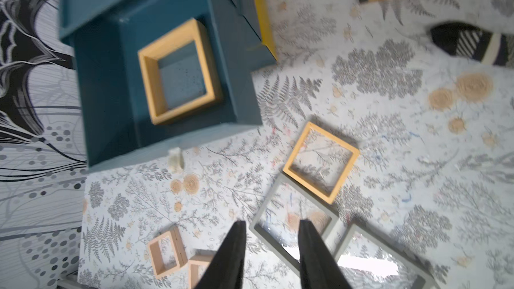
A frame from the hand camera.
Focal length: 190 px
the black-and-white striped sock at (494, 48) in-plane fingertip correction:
27 cm right, then 6 cm up.
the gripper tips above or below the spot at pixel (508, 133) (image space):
Below.
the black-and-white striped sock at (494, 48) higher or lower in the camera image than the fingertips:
Higher.
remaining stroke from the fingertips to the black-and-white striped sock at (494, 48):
19 cm.
